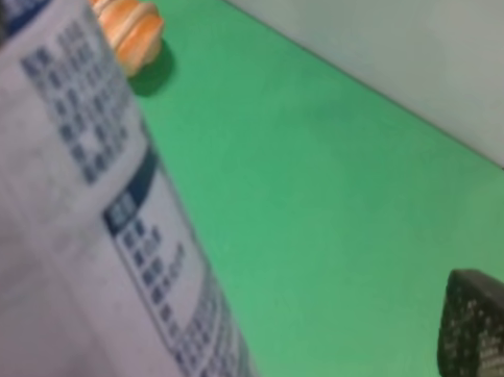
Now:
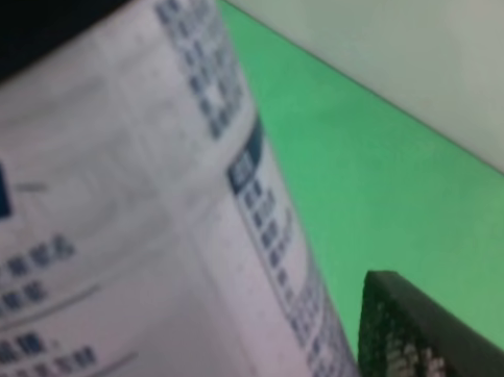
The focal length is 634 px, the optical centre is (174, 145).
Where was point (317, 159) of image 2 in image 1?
[314, 155]
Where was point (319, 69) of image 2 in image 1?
[315, 64]
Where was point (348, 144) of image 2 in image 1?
[344, 139]
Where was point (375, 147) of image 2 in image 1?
[371, 142]
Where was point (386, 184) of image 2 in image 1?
[383, 179]
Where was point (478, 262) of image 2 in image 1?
[475, 256]
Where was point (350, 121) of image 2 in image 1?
[346, 116]
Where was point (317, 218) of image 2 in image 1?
[314, 213]
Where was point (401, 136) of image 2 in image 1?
[397, 131]
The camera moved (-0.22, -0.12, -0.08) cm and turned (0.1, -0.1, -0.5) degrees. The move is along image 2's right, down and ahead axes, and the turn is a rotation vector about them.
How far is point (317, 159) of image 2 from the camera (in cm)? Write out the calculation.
Same point in image 1: (314, 155)
Lens distortion: small
Corrected for the turn = (314, 155) rotated by (-0.1, 0.1, 0.5) degrees = (315, 157)
Shift in x = 315 - 317 = -2 px, too small to triangulate
Estimated depth: about 42.1 cm
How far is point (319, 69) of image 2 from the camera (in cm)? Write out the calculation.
Same point in image 1: (315, 64)
Lens distortion: small
Corrected for the turn = (315, 64) rotated by (-0.1, 0.1, 0.5) degrees = (317, 66)
Shift in y = 66 - 69 = -3 px, too small to triangulate
Estimated depth: about 47.1 cm
